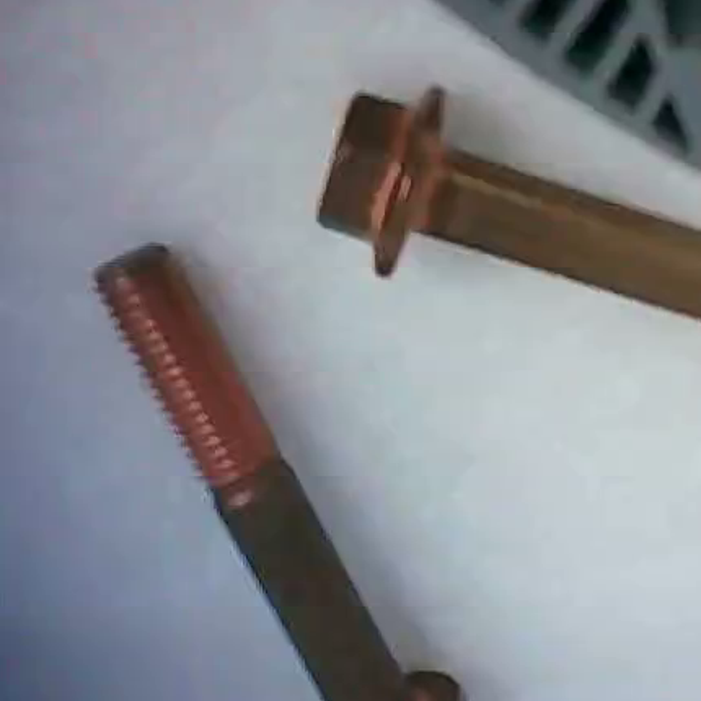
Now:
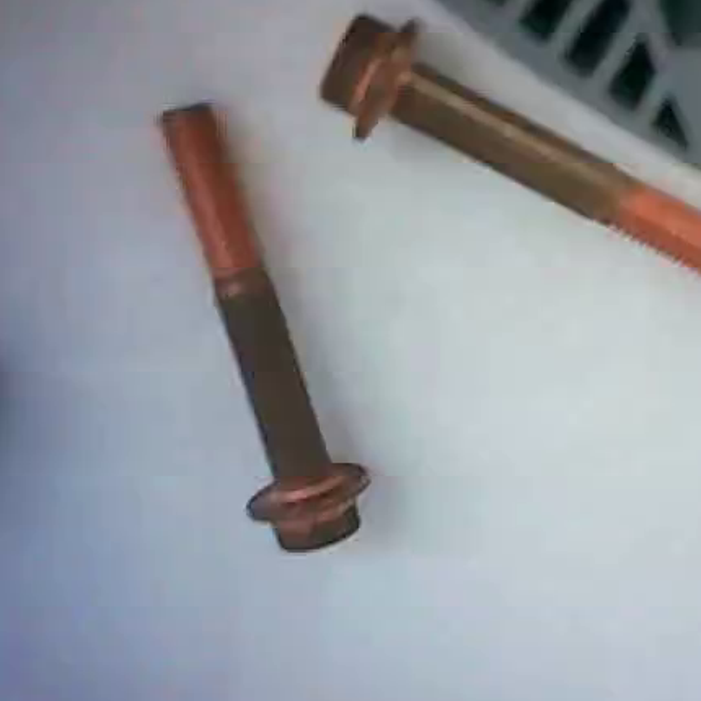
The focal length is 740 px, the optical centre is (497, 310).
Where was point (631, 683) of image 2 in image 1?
out of view
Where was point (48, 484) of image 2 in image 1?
out of view
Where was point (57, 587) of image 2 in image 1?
out of view
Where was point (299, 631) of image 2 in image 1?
out of view
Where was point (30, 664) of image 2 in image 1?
out of view
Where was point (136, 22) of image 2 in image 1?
out of view
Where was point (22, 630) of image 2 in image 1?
out of view
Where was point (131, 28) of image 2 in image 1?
out of view
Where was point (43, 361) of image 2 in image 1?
out of view
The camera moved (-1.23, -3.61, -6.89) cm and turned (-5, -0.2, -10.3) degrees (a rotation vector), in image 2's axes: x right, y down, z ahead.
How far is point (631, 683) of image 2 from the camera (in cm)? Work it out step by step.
Same point in image 1: out of view, so can't triangulate
Depth by eye: about 22.6 cm
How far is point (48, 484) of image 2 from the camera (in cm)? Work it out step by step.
Same point in image 1: out of view, so can't triangulate
Depth by eye: about 22.6 cm
